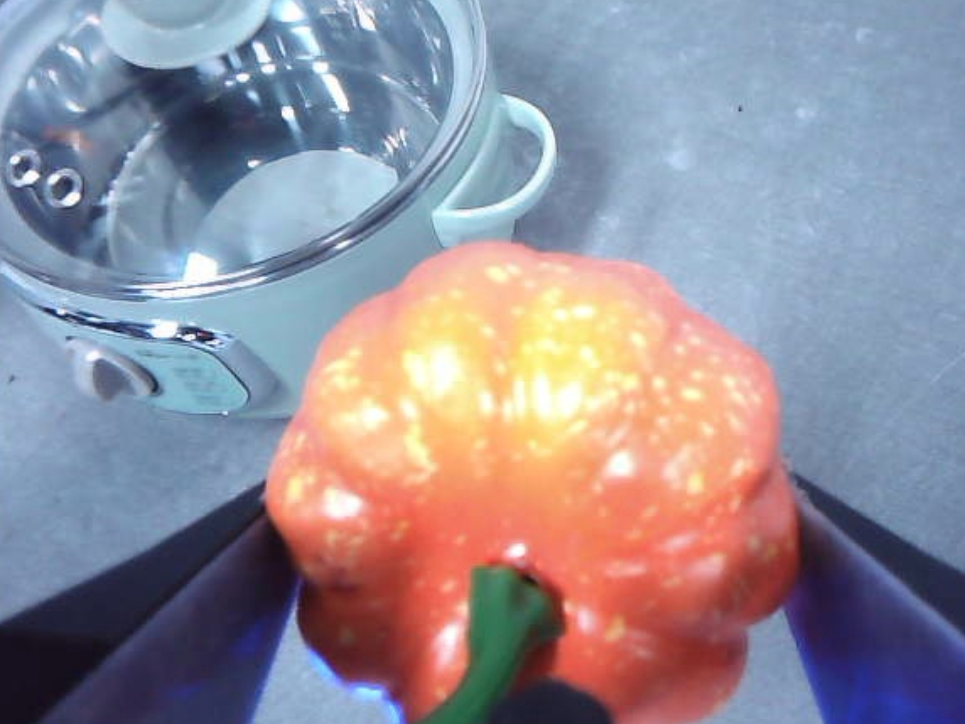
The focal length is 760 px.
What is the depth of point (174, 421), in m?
0.41
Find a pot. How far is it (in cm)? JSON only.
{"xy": [169, 378], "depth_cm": 32.8}
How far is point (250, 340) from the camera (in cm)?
31.2
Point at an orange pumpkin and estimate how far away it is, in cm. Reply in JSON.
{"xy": [542, 427], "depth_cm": 9.4}
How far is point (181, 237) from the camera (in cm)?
43.2
